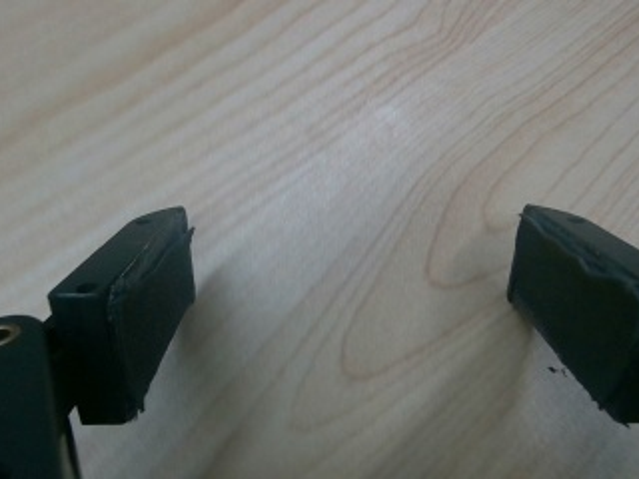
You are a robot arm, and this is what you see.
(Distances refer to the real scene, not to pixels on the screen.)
dist the spot at pixel (450, 142) to the spot at pixel (208, 90)? Answer: 7.5 cm.
Roughly how far is the spot at pixel (64, 162) from the spot at pixel (272, 382) in the actual scene? Answer: 8.7 cm.
I'd like the distance from the camera to the spot at pixel (210, 194). Answer: 11.8 cm.
